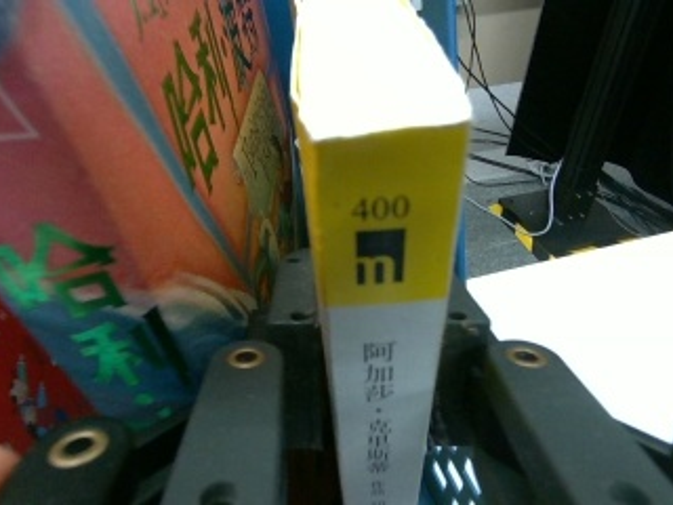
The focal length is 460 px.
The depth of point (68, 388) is 17.6cm.
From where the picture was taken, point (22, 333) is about 15.3cm away.
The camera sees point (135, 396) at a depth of 5.3cm.
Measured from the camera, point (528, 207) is 148.0cm away.
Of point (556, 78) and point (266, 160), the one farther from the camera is point (556, 78).
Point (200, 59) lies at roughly 8.5cm from the camera.
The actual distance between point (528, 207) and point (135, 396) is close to 157.2cm.
